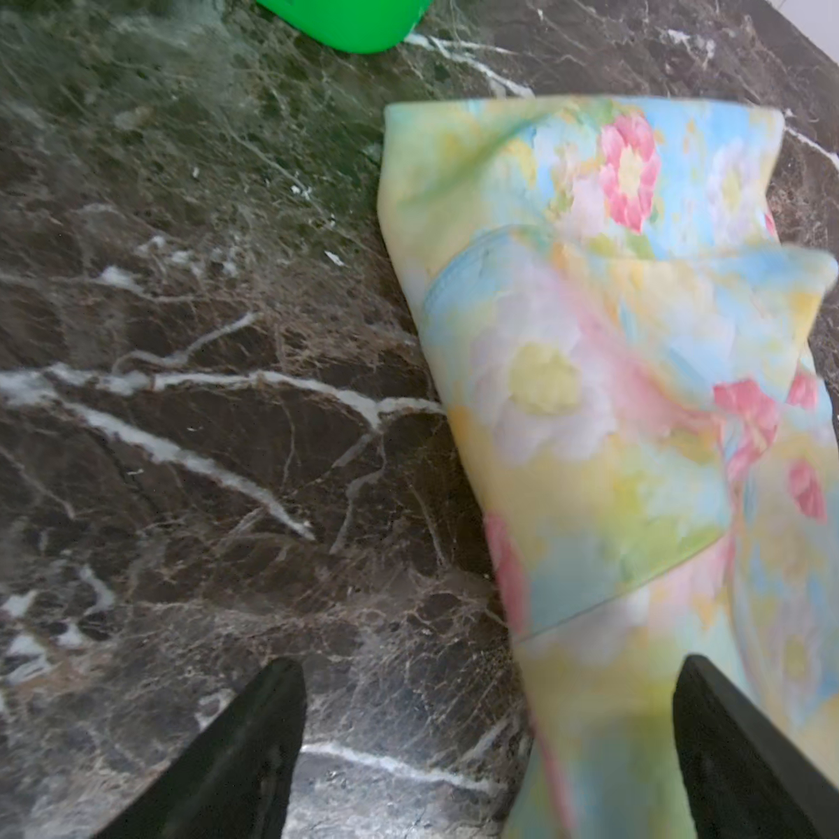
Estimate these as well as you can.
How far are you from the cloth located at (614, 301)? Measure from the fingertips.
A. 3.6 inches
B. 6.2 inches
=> B.
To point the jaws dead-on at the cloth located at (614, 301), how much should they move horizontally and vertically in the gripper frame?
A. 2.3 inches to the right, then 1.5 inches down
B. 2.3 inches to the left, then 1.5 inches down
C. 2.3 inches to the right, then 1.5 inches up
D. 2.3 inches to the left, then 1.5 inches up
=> C.
